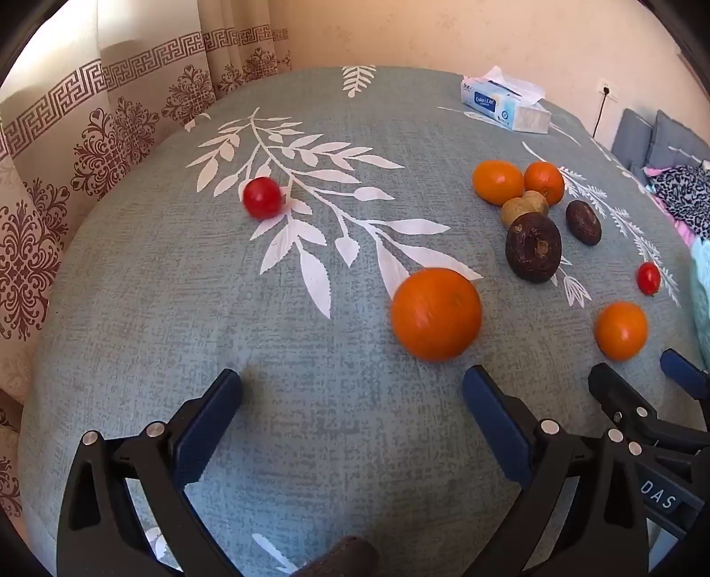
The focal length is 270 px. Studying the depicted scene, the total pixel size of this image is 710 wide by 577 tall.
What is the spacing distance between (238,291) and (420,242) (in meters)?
0.108

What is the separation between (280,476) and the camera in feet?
0.283

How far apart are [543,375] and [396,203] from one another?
0.465ft

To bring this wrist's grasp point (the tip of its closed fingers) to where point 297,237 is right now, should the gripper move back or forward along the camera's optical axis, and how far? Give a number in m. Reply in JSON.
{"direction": "forward", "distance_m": 0.033}

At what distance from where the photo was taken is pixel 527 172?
0.569ft

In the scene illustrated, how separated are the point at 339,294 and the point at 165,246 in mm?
133

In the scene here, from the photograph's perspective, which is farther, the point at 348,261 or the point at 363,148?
the point at 363,148

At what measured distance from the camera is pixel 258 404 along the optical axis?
0.104 m

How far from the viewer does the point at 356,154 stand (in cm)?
22.3

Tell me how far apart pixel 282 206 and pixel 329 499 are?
0.177 metres

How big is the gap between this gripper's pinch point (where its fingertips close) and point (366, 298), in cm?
3.3

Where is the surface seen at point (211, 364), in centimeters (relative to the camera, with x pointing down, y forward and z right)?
(3.3, 11.3, -6.6)

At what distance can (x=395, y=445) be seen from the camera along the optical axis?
94 millimetres

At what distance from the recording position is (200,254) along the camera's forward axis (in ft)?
0.515

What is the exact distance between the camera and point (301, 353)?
0.118 meters

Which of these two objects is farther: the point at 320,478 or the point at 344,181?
the point at 344,181

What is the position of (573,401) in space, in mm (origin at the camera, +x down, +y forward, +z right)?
(54, 95, 111)

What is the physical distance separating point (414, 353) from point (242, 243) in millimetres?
123

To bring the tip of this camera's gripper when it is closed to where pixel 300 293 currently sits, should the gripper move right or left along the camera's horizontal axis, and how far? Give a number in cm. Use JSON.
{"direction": "left", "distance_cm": 2.6}

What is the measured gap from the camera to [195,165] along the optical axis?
0.717 feet

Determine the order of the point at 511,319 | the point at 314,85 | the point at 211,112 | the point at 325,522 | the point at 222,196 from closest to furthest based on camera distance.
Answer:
the point at 325,522
the point at 511,319
the point at 222,196
the point at 211,112
the point at 314,85

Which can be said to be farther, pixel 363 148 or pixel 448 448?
pixel 363 148

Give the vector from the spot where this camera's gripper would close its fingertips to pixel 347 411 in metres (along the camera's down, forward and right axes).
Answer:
(0.013, -0.027, -0.002)

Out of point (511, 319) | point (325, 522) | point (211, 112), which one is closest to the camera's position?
point (325, 522)

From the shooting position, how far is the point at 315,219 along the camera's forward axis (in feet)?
0.565

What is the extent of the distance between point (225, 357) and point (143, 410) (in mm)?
54

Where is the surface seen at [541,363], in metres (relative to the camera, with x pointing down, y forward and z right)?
(0.035, 0.110, 0.095)
